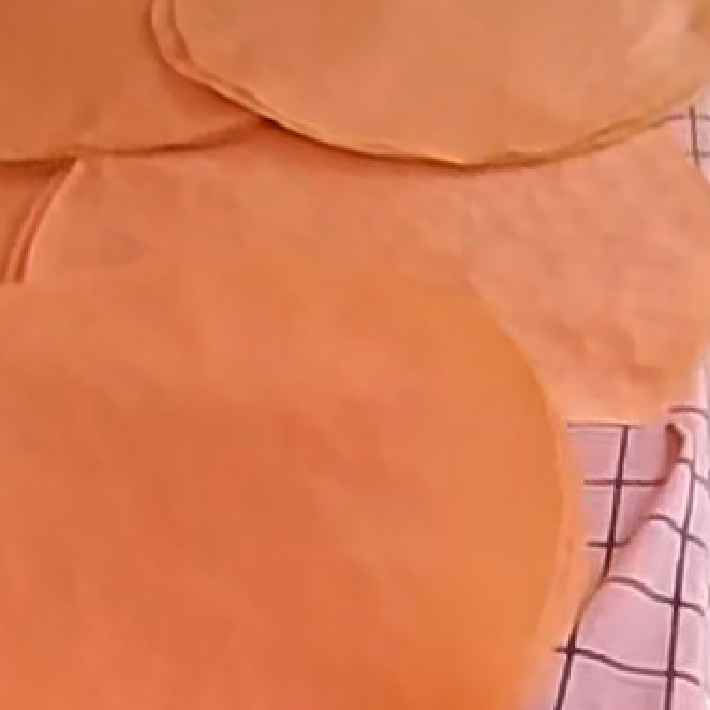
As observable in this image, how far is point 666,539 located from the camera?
62.1cm

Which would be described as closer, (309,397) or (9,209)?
(309,397)

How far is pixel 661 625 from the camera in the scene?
592mm

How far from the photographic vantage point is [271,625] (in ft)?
1.969

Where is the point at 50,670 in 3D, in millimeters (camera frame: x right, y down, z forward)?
(-117, 122, 602)

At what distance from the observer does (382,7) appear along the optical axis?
1026mm

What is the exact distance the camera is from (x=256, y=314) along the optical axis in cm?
69.9

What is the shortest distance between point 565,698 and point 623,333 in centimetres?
24.1

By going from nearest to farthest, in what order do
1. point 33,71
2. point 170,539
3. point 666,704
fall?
point 666,704 < point 170,539 < point 33,71

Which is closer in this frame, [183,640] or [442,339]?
[183,640]

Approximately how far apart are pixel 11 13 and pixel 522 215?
349mm

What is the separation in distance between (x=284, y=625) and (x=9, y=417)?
160 millimetres

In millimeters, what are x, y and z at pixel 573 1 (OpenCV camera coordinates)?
(136, -220, 980)

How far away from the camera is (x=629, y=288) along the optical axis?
779 millimetres

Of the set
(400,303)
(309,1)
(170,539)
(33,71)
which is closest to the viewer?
(170,539)

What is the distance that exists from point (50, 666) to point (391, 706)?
0.444 ft

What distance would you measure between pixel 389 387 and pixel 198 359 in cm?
8.8

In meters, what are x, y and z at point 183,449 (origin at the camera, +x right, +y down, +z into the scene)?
(-0.072, 0.040, 0.653)

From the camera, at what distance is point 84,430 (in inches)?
26.26

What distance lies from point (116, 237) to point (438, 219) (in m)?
0.166

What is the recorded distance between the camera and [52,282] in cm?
75.9

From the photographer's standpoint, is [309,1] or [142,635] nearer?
[142,635]

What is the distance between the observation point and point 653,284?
783 millimetres
